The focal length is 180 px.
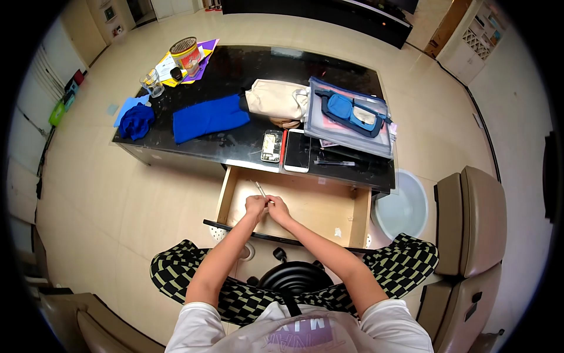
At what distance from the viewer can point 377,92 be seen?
2.278 ft

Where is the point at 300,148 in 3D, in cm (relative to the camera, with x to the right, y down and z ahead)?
(6.2, -10.0, 62.6)

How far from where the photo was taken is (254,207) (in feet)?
1.643

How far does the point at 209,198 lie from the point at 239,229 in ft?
1.566

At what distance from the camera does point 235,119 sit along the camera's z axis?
0.598m

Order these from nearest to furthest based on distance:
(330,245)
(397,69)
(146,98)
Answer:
(330,245)
(146,98)
(397,69)

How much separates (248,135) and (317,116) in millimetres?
240

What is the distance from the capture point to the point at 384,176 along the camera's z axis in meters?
0.579

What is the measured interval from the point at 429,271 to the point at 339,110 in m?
0.612

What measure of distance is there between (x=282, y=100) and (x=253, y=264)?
715 millimetres

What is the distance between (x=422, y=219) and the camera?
74.1 centimetres

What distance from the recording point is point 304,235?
45.8 cm

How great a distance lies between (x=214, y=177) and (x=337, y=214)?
0.616 meters

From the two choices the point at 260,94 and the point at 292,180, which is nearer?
the point at 260,94

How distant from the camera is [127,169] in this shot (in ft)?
3.076

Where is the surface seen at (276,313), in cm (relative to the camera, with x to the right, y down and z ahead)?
(-1.6, 36.6, 38.8)

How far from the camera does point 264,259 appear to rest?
31.56 inches

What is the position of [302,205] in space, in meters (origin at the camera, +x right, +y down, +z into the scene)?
(0.081, 0.114, 0.741)

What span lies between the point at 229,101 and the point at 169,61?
57.6 centimetres

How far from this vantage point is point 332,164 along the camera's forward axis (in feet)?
1.885

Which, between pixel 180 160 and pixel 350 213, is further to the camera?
pixel 180 160

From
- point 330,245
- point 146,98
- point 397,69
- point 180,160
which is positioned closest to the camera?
point 330,245

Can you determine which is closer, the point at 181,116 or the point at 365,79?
the point at 181,116
